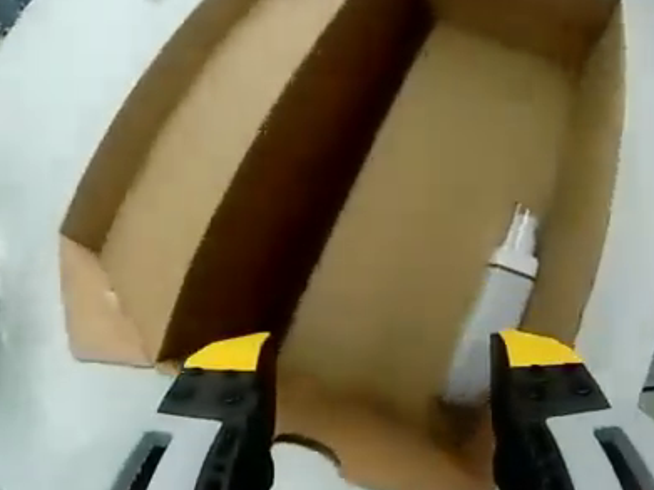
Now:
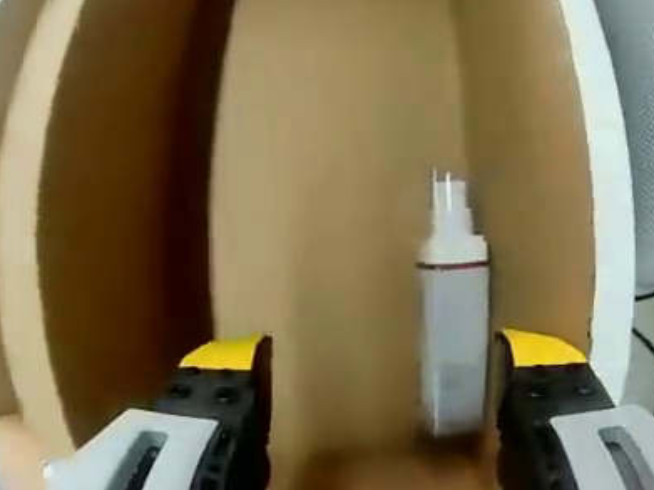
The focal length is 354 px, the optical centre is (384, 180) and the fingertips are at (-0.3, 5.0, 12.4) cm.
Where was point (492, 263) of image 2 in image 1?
[537, 280]
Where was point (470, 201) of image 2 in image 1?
[537, 233]
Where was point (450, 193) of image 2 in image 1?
[525, 223]
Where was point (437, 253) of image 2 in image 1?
[502, 258]
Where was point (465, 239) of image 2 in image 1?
[525, 257]
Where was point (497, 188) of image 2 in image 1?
[557, 228]
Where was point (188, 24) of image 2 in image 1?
[384, 52]
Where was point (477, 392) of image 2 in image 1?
[490, 377]
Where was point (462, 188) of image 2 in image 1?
[534, 223]
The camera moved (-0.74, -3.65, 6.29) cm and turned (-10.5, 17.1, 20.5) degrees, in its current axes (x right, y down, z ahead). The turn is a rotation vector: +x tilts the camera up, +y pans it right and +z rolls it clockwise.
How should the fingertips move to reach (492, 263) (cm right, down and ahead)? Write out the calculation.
In image 1: (537, 280)
Lens distortion: large, but it has little effect on this depth
With the camera's turn undone = (537, 280) rotated by (10.5, -17.1, -20.5) degrees = (434, 173)
Shift in y = 173 - 263 = -90 px
Pixels from centre = 173 - 180 = -7 px
Depth = (focal length * move down - pixels from centre * move ahead) / shift = (354 * (-3.65) - (-7) * 6.29) / (-90) = (-1292.1 - (-44.03)) / (-90) = -1248.07 / (-90) = 13.9 cm
Right of the camera: about 4.5 cm
Down from the camera: about 3.4 cm
Offset = (right, down, depth) - fingertips = (4.5, 3.4, 13.9) - (-0.3, 5.0, 12.4) = (4.8, -1.6, 1.5) cm
If I closed now, would that point be between the fingertips? maybe
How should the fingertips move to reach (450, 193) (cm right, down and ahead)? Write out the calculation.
In image 1: (525, 223)
Lens distortion: small
With the camera's turn undone = (525, 223) rotated by (10.5, -17.1, -20.5) degrees = (409, 127)
Shift in y = 127 - 193 = -66 px
Pixels from centre = 127 - 180 = -53 px
Depth = (focal length * move down - pixels from centre * move ahead) / shift = (354 * (-3.65) - (-53) * 6.29) / (-66) = (-1292.1 - (-333.37)) / (-66) = -958.73 / (-66) = 14.5 cm
Right of the camera = (x - centre x) * depth / focal length = (450 - 384) * 14.5 / 354 = 2.7 cm
Down from the camera = (y - centre y) * depth / focal length = (193 - 180) * 14.5 / 354 = 0.5 cm
Offset = (right, down, depth) - fingertips = (2.7, 0.5, 14.5) - (-0.3, 5.0, 12.4) = (3.0, -4.5, 2.1) cm
If I closed now, would that point be between the fingertips? no
